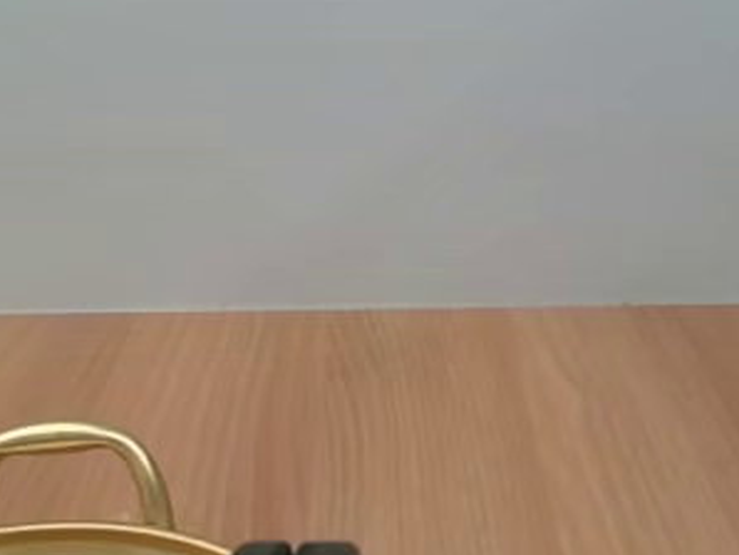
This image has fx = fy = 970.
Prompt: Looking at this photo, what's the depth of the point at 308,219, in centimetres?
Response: 48 centimetres

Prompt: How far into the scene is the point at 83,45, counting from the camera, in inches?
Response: 18 inches

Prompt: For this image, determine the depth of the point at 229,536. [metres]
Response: 0.34 metres

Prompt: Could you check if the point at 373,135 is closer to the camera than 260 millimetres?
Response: no

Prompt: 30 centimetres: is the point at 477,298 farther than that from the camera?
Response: yes

